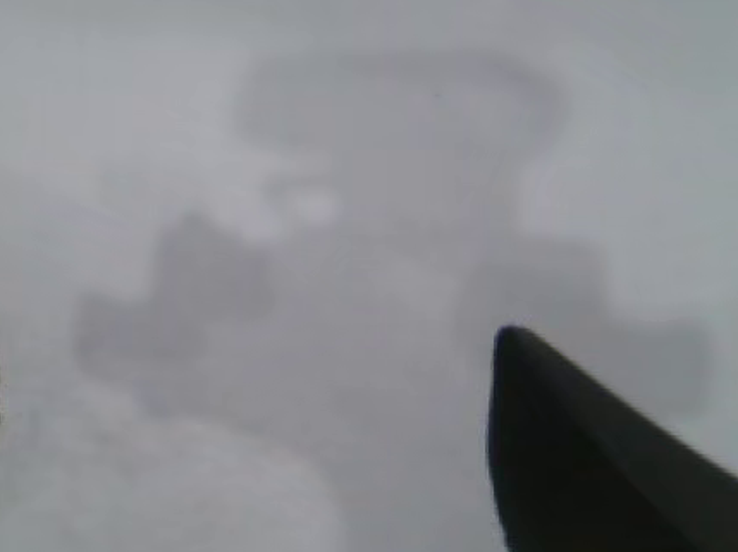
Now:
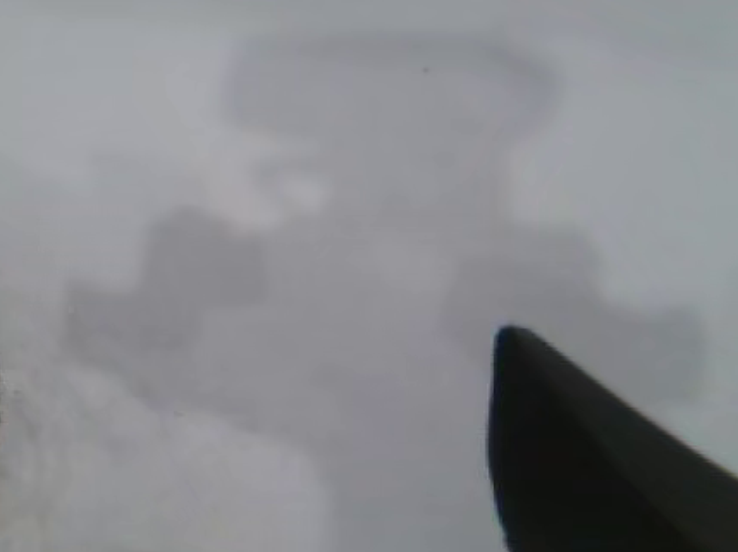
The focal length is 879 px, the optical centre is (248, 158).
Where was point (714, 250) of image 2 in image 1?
[721, 260]
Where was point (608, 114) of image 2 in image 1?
[613, 125]
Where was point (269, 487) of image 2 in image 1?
[278, 500]
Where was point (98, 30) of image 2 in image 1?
[105, 44]
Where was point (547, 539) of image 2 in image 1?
on the gripper
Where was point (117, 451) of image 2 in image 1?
[126, 465]
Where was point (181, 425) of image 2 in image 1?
[190, 439]
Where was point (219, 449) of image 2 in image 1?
[228, 463]
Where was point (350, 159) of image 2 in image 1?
[356, 171]
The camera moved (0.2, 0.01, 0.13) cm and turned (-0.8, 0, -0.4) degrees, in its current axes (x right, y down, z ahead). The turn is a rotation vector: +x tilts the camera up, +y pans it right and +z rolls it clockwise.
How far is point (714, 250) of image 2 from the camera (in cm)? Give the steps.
In image 1: (721, 260)
Lens distortion: small
With the camera's turn undone = (721, 260) rotated by (0.8, 0, 0.4) degrees = (720, 251)
Shift in x = 720 - 714 = 6 px, too small to triangulate
Depth ≈ 23.7 cm
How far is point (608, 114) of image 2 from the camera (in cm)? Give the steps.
In image 1: (613, 125)
Lens distortion: small
With the camera's turn undone = (613, 125) rotated by (0.8, 0, 0.4) degrees = (613, 115)
Shift in x = 613 - 608 = 5 px, too small to triangulate
Depth ≈ 24.4 cm
